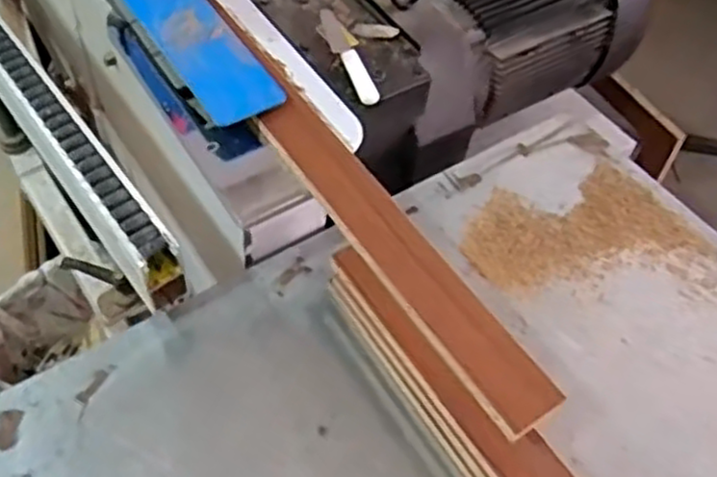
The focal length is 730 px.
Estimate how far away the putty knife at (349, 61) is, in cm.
87.4
